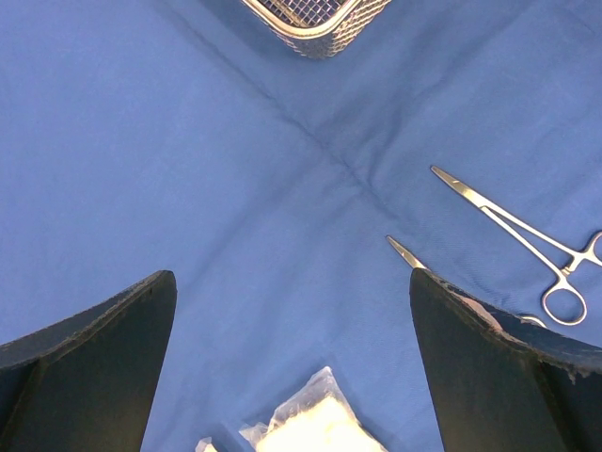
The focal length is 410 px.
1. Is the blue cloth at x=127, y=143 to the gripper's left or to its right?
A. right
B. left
B. left
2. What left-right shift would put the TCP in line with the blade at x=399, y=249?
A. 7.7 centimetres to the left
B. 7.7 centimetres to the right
B. 7.7 centimetres to the right
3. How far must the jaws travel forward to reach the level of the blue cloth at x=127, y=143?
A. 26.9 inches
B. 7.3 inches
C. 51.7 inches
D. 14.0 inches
B. 7.3 inches
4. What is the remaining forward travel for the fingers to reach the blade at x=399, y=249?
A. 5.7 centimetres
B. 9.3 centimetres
B. 9.3 centimetres
